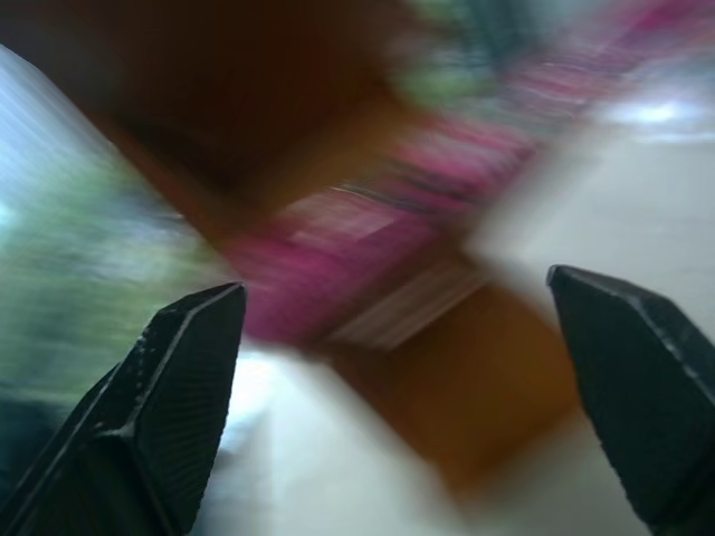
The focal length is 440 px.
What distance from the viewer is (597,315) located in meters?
0.087

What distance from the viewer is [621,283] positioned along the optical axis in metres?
0.086

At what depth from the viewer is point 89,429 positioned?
6.0 cm

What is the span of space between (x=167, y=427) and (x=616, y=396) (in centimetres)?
7.8

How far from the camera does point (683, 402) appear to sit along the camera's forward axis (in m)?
0.064

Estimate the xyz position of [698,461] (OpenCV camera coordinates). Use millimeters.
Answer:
(49, 28, 62)

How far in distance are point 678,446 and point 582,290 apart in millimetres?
35

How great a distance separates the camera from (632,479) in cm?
7.7

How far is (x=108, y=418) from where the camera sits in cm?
6.1

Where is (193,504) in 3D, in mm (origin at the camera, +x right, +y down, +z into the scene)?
(-29, 41, 76)

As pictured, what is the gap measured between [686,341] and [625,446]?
24 mm

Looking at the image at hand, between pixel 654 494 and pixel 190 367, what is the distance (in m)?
0.079

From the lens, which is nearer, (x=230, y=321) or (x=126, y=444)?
(x=126, y=444)

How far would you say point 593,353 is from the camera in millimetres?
89

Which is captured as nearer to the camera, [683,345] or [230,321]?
[683,345]

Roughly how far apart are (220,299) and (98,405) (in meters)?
0.031

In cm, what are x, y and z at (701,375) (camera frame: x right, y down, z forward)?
(4.9, 1.5, 6.2)

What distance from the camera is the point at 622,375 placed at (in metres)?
0.079

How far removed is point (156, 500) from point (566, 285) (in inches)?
3.55

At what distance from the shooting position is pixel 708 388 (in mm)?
60
